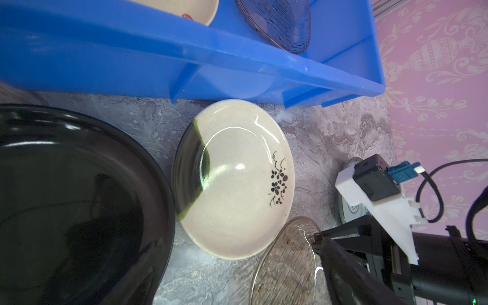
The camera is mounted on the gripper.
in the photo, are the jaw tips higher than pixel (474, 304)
yes
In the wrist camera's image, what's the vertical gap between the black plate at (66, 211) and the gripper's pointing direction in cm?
up 0.6
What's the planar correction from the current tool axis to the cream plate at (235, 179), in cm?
left 0.7 / down 2.5
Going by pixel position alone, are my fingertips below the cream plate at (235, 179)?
yes
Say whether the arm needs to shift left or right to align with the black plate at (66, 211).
left
